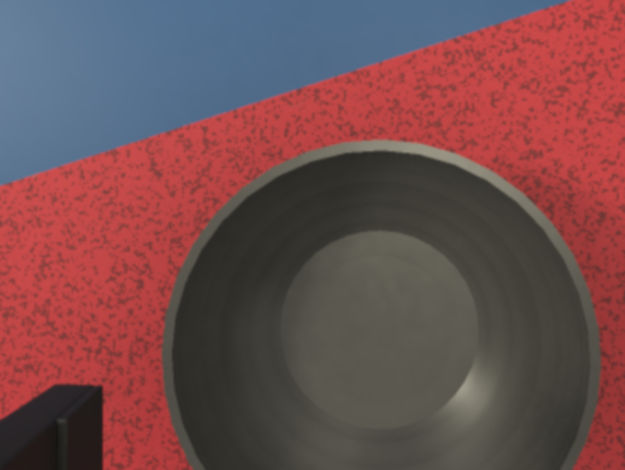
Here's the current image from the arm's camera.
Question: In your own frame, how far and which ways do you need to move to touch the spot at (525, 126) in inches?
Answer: I'd say 1.9 inches to the right, 2.2 inches up and 4.6 inches forward.

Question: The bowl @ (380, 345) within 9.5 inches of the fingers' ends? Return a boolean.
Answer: True

